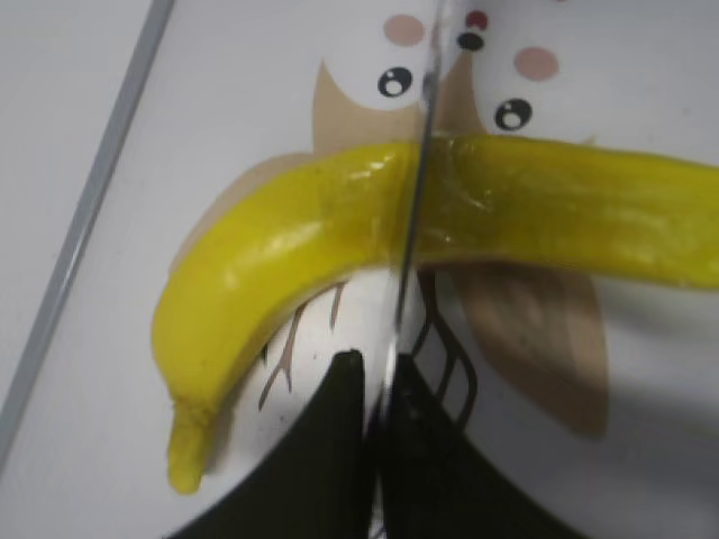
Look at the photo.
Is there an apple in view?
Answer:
No, there is no apple in view.
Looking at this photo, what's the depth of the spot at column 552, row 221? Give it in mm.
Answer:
151
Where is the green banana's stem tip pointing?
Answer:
The banana is yellow, not green, and its narrow tip points toward the bottom of the photo.
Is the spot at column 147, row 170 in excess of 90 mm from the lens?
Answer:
yes
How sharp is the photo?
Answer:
Rather soft and blurry.
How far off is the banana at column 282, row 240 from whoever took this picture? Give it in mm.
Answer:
162
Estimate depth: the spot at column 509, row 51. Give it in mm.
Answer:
182
